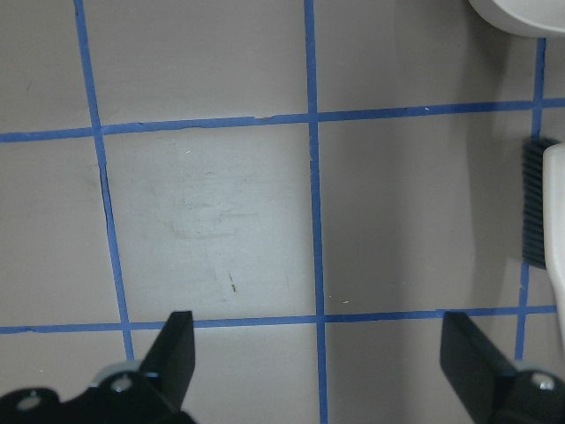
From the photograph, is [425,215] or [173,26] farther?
[425,215]

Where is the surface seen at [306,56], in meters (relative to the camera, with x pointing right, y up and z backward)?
(0.018, 0.163, -0.437)

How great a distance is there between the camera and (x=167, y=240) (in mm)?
483

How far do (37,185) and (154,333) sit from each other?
220 mm

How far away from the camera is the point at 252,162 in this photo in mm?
461

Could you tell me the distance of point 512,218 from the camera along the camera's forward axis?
467 millimetres

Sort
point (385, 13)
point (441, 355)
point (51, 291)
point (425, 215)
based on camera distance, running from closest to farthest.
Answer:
point (441, 355)
point (385, 13)
point (425, 215)
point (51, 291)

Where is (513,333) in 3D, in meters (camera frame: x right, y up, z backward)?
(0.269, -0.147, -0.495)

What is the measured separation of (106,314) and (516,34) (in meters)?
0.555

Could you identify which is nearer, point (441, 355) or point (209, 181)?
point (441, 355)

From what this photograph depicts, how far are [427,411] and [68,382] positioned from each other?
18.03 inches

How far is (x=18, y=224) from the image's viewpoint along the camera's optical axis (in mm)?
482

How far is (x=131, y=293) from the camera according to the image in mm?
498

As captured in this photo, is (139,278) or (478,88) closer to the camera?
(478,88)

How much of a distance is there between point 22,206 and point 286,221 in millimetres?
307

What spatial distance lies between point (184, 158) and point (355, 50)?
218 mm

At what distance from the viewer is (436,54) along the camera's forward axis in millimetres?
433

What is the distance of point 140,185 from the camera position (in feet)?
1.541

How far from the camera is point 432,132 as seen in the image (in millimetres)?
450

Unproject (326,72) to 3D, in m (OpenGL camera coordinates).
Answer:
(0.039, 0.147, -0.440)

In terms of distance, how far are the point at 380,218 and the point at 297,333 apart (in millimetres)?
172

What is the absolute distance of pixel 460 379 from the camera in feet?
0.429

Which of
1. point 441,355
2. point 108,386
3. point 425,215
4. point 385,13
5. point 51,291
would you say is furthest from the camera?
point 51,291
